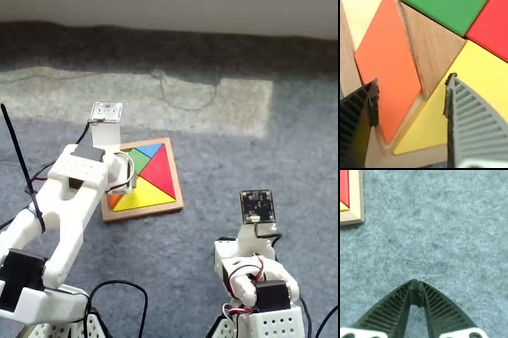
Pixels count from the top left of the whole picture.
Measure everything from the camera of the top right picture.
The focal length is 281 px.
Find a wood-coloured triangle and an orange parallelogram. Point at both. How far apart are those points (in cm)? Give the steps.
Wood-coloured triangle: pixel (432, 48), depth ≈ 13.1 cm
Orange parallelogram: pixel (388, 60), depth ≈ 13.2 cm
Offset across the image ≈ 2.1 cm
Depth offset = 13.2 - 13.1 = 0.1 cm
Distance = sqrt(offset across the image^2 + depth offset^2) = sqrt(2.1^2 + 0.1^2) = 2.1 cm
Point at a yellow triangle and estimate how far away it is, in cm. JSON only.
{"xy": [488, 91], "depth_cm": 13.5}
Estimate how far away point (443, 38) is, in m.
0.13
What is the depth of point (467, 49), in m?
0.13
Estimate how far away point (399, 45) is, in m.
0.13
